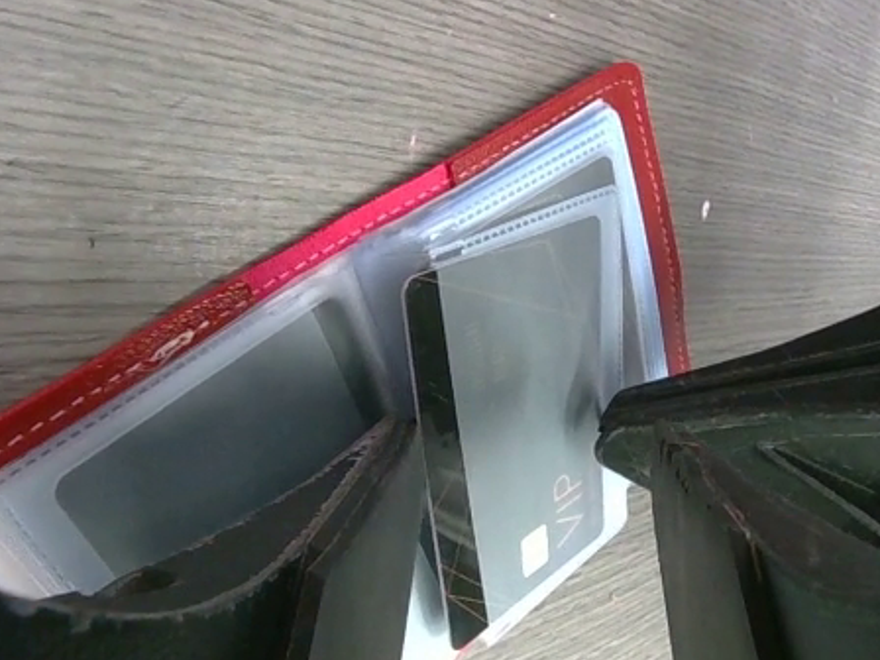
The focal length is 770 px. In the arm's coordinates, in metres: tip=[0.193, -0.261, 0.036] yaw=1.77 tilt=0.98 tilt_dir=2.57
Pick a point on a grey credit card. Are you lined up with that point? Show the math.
Grey credit card: pixel (503, 325)
Going straight down, the gripper lands at: (482, 426)
Gap right in the picture ≈ 0.006 m
Gap up in the picture ≈ 0.020 m
Picture right, in the arm's axes = (cos(yaw), sin(yaw)) = (cos(1.77), sin(1.77)) = (-0.198, 0.980)
Picture up, in the arm's axes = (-sin(yaw), cos(yaw)) = (-0.980, -0.198)
Move = gap right × picture right + gap up × picture up = 0.006 × (-0.198, 0.980) + 0.020 × (-0.980, -0.198) = (-0.021, 0.002) m
Target = tip + move = (0.193, -0.261) + (-0.021, 0.002) = (0.172, -0.259) m
Distance to move = √((-0.021)² + 0.002²) = 0.021 m
Lined up (within 0.02 m)? 0.021 ≥ 0.02, so no
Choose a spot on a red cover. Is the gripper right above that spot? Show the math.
Red cover: pixel (20, 429)
Going straight down, the gripper lands at: (482, 426)
Gap right in the picture ≈ -0.077 m
Gap up in the picture ≈ 0.017 m
Picture right, in the arm's axes = (cos(yaw), sin(yaw)) = (cos(1.77), sin(1.77)) = (-0.198, 0.980)
Picture up, in the arm's axes = (-sin(yaw), cos(yaw)) = (-0.980, -0.198)
Move = gap right × picture right + gap up × picture up = -0.077 × (-0.198, 0.980) + 0.017 × (-0.980, -0.198) = (-0.001, -0.079) m
Target = tip + move = (0.193, -0.261) + (-0.001, -0.079) = (0.192, -0.340) m
Distance to move = √((-0.001)² + (-0.079)²) = 0.079 m
Lined up (within 0.02 m)? 0.079 ≥ 0.02, so no
